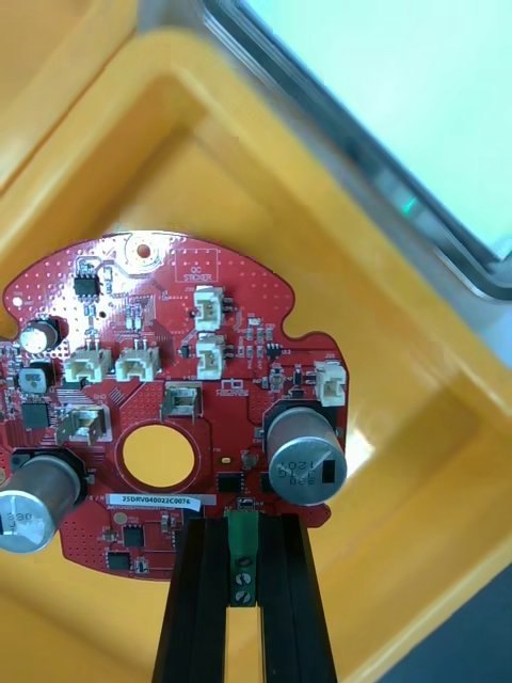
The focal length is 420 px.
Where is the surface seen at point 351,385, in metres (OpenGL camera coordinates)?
(0.066, -0.034, -0.264)

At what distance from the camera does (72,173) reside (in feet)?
0.53

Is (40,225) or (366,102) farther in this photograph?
(366,102)

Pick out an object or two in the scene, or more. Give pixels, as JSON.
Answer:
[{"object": "held board", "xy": [159, 395]}]

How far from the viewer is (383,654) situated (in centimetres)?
23.5

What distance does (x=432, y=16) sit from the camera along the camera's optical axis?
0.709 ft

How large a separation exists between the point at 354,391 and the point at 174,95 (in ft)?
0.63

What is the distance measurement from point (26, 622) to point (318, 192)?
32.4cm

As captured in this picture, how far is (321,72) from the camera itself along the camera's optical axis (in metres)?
0.22

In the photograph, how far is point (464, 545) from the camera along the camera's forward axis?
0.792 feet

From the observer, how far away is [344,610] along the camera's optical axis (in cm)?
27.0

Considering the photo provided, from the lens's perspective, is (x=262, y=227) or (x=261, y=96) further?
(x=262, y=227)

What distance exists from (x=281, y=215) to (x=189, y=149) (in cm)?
5.9

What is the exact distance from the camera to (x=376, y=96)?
22.3 centimetres

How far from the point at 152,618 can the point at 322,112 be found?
1.126 feet

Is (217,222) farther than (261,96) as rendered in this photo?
Yes

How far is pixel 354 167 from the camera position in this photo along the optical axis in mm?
232

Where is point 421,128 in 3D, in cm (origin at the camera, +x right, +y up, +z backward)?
(9.7, 11.2, -22.9)
